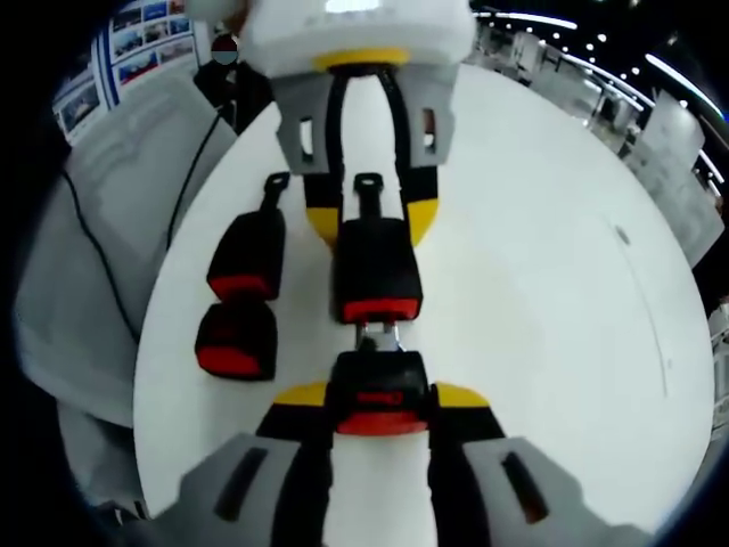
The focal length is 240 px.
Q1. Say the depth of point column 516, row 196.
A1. 9in

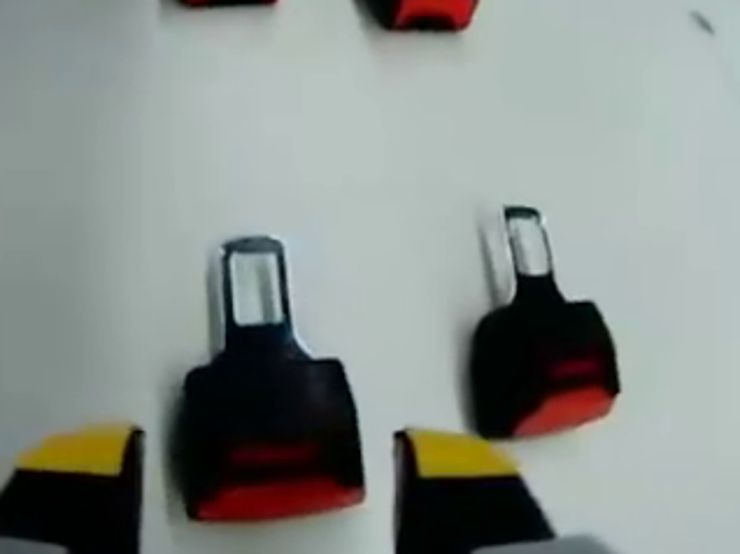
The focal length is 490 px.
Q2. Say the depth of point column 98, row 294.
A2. 6in

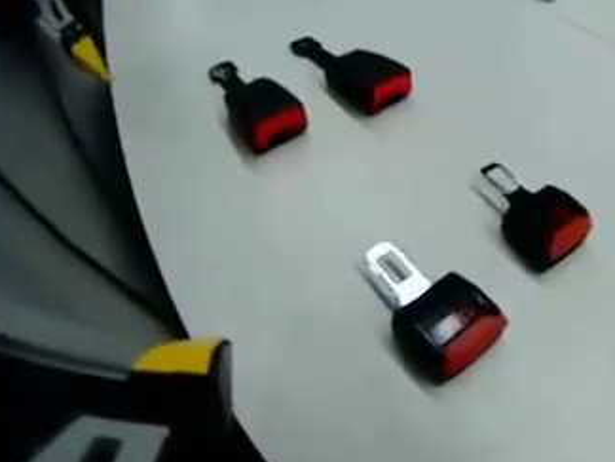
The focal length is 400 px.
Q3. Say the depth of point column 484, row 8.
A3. 18in

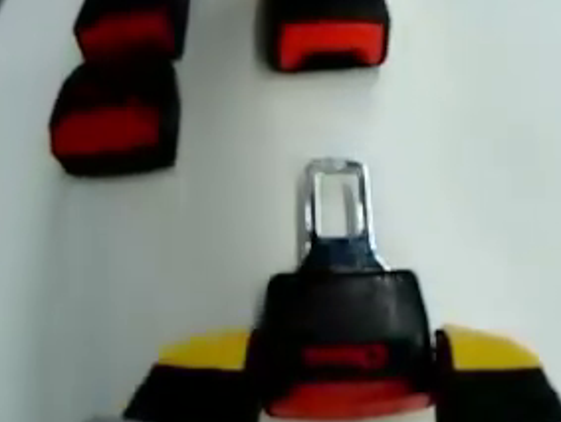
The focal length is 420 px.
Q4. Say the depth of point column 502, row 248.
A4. 6in

